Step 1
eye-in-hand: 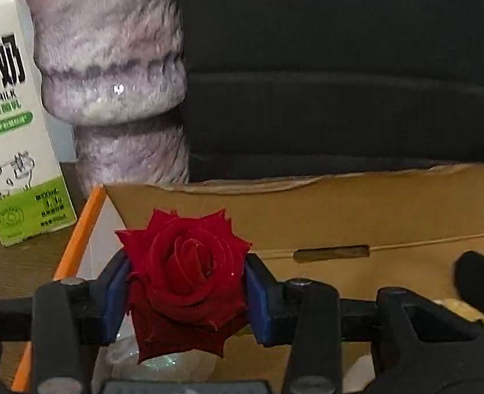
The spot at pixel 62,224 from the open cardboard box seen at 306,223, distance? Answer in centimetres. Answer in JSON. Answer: {"value_cm": 20.4}
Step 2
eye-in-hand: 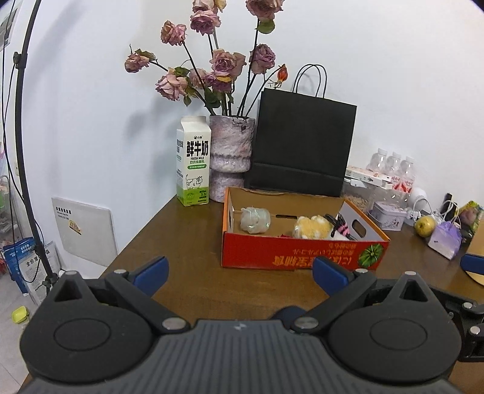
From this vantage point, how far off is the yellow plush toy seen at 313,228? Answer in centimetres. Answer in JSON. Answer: {"value_cm": 42.4}
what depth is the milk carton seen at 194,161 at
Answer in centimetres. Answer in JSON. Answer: {"value_cm": 55.0}
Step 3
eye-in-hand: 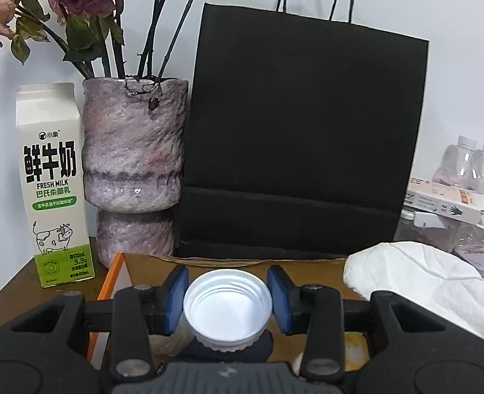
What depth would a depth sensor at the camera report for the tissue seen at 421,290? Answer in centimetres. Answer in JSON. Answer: {"value_cm": 16.4}
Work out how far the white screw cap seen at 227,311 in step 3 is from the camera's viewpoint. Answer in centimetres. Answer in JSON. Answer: {"value_cm": 12.5}
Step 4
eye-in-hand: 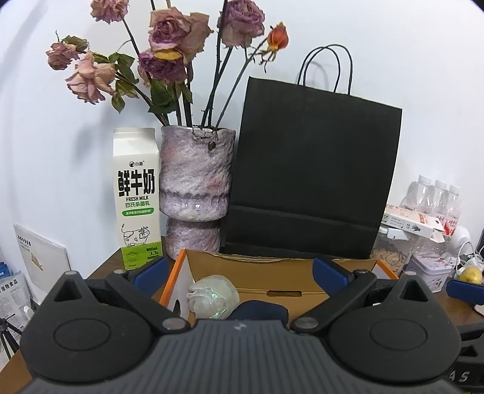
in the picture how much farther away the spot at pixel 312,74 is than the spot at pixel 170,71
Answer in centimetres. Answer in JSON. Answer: {"value_cm": 14.2}
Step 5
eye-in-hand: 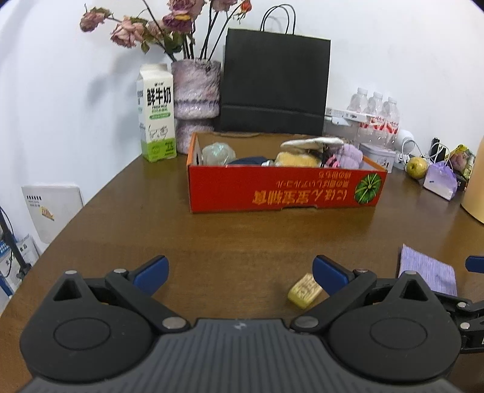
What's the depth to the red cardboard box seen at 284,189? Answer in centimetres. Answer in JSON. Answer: {"value_cm": 30.9}
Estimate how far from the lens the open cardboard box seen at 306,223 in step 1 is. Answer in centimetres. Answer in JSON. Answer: {"value_cm": 30.0}
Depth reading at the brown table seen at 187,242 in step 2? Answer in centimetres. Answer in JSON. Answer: {"value_cm": 43.2}
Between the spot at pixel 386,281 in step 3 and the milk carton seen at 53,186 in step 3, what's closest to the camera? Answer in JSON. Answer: {"value": "spot at pixel 386,281 in step 3"}
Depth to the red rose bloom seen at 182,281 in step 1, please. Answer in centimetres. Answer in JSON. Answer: {"value_cm": 13.2}
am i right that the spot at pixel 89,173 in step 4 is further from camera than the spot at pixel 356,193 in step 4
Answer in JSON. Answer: {"value": true}
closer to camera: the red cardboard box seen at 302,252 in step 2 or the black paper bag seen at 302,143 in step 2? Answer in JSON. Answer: {"value": "red cardboard box"}
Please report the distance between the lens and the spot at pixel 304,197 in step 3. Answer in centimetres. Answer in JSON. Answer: {"value_cm": 34.9}
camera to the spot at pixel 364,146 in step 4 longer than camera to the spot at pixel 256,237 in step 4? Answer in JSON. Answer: {"value": false}
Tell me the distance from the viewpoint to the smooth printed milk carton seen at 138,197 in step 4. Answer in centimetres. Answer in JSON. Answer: {"value_cm": 31.8}
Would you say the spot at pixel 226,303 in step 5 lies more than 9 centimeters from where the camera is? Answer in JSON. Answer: {"value": true}
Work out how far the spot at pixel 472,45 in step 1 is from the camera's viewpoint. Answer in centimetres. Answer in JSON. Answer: {"value_cm": 25.1}
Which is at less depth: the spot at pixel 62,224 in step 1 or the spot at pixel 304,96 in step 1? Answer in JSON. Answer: {"value": "spot at pixel 304,96 in step 1"}
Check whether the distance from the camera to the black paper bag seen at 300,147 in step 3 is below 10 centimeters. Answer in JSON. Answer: {"value": false}
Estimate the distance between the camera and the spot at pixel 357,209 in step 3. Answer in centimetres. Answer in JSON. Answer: {"value_cm": 34.8}
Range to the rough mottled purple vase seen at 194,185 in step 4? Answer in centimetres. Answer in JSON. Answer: {"value_cm": 33.0}
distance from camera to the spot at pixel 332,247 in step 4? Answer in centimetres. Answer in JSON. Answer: {"value_cm": 34.5}
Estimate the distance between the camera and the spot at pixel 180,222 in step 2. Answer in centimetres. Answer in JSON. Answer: {"value_cm": 50.4}
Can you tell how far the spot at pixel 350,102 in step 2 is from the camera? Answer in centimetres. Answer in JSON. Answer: {"value_cm": 58.6}
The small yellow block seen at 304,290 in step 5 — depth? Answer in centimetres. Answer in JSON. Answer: {"value_cm": 18.3}
